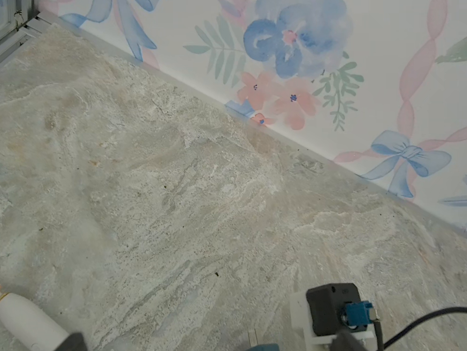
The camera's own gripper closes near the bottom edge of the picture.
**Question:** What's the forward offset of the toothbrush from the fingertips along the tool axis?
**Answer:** 11.3cm

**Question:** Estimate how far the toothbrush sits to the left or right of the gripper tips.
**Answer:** 14.7cm to the left

